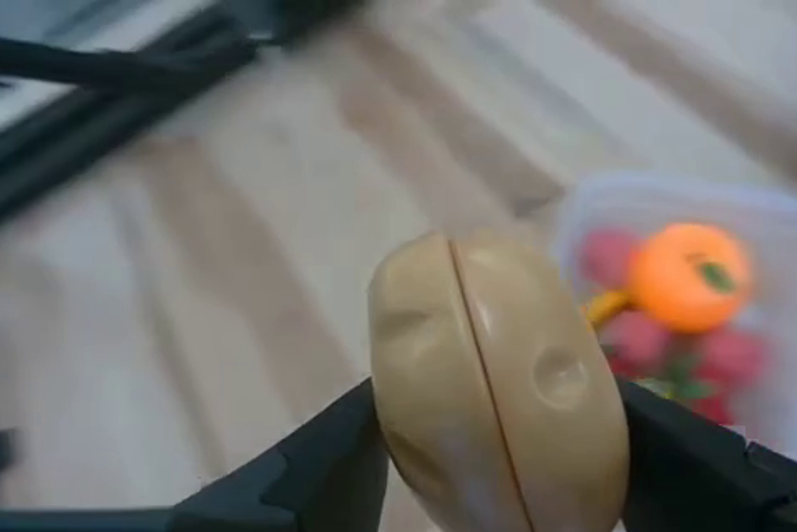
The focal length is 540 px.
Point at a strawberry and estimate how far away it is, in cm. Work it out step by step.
Location: (611, 243)
Endpoints: (598, 284), (616, 227)
Size in the image = √((616 − 598)² + (284 − 227)²) = 60 px
Physical size ≈ 3.1 cm
Depth = focal length × physical size / size in the image = 540 × 3.1 / 60 = 27.9 cm
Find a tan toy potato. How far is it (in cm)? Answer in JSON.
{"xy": [500, 413], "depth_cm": 7.3}
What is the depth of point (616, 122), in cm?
35.1
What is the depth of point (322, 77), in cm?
43.7
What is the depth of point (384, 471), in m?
0.10
